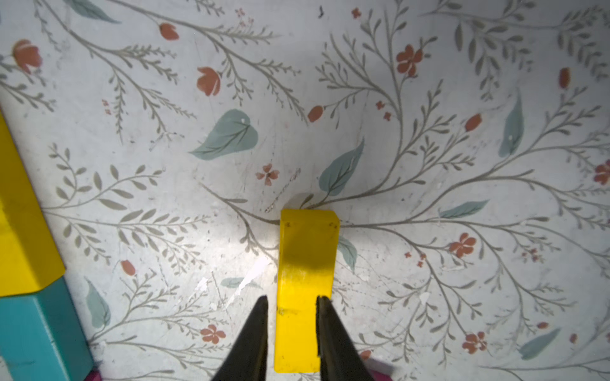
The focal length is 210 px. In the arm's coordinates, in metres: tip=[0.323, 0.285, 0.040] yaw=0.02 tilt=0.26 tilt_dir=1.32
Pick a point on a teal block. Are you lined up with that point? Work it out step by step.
Teal block: at (43, 342)
Going straight down, the gripper lands at: (295, 284)
Gap right in the picture ≈ -0.128 m
Gap up in the picture ≈ -0.026 m
Picture right, in the arm's axes = (cos(yaw), sin(yaw)) = (cos(0.02), sin(0.02)) = (1.000, 0.020)
Picture up, in the arm's axes = (-sin(yaw), cos(yaw)) = (-0.020, 1.000)
Move = gap right × picture right + gap up × picture up = -0.128 × (1.000, 0.020) + (-0.026) × (-0.020, 1.000) = (-0.127, -0.029) m
Goal = tip + move = (0.323, 0.285) + (-0.127, -0.029) = (0.196, 0.256) m
Length of the move = √((-0.127)² + (-0.029)²) = 0.130 m
Lined up (within 0.02 m)? 0.130 ≥ 0.02, so no
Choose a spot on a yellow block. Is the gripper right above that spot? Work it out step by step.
Yellow block: at (308, 228)
Going straight down, the gripper lands at: (295, 284)
Gap right in the picture ≈ 0.007 m
Gap up in the picture ≈ 0.029 m
Picture right, in the arm's axes = (cos(yaw), sin(yaw)) = (cos(0.02), sin(0.02)) = (1.000, 0.020)
Picture up, in the arm's axes = (-sin(yaw), cos(yaw)) = (-0.020, 1.000)
Move = gap right × picture right + gap up × picture up = 0.007 × (1.000, 0.020) + 0.029 × (-0.020, 1.000) = (0.006, 0.029) m
Goal = tip + move = (0.323, 0.285) + (0.006, 0.029) = (0.329, 0.314) m
Length of the move = √(0.006² + 0.029²) = 0.030 m
Lined up (within 0.02 m)? 0.030 ≥ 0.02, so no
